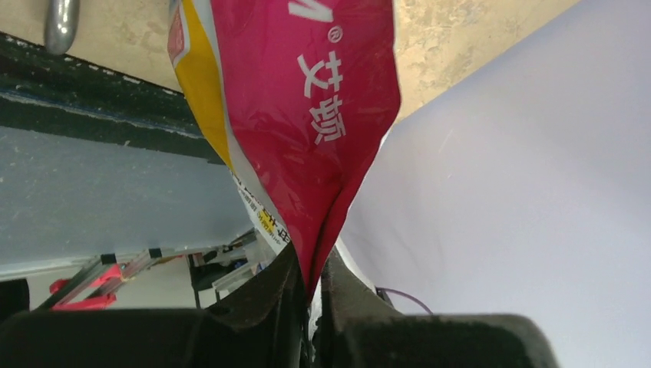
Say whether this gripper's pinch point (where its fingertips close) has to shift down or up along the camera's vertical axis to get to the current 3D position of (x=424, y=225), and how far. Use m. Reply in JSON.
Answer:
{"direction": "down", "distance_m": 0.068}

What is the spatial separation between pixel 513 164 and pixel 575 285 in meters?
0.263

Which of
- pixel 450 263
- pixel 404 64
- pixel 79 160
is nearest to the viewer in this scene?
pixel 79 160

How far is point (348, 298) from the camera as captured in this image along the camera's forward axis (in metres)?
0.080

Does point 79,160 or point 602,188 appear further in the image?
point 602,188

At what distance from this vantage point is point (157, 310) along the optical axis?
33 mm

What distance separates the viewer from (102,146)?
42.0 centimetres

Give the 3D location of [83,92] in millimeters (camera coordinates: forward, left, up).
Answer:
(341, 259, 99)

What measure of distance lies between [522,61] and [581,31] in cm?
11.1

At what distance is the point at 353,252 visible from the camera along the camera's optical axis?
86.8 cm

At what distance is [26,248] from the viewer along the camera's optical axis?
0.564 metres

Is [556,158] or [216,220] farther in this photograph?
[216,220]

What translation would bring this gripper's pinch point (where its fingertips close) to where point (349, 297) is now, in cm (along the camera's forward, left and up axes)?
(-6.8, -1.3, -0.3)

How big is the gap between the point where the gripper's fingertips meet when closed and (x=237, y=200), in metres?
0.681

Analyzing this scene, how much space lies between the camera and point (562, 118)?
0.658 metres

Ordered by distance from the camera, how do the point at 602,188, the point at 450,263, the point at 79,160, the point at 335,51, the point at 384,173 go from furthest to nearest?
the point at 384,173 → the point at 450,263 → the point at 602,188 → the point at 79,160 → the point at 335,51

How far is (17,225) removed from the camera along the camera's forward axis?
0.495 metres

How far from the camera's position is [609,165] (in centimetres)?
61.8

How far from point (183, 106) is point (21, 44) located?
166mm

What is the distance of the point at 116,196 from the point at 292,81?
0.534m

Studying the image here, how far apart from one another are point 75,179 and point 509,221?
0.779 metres

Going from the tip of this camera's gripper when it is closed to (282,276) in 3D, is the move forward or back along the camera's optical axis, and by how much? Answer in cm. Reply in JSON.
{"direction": "back", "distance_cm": 5.4}

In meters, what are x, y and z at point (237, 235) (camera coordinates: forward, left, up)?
(1.061, 0.300, -0.157)

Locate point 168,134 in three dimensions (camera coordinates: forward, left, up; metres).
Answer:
(0.456, 0.226, 0.073)

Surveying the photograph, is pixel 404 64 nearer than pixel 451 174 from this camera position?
Yes

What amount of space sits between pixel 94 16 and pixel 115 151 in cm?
20.5

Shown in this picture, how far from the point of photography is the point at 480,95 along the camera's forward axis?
2.410 ft
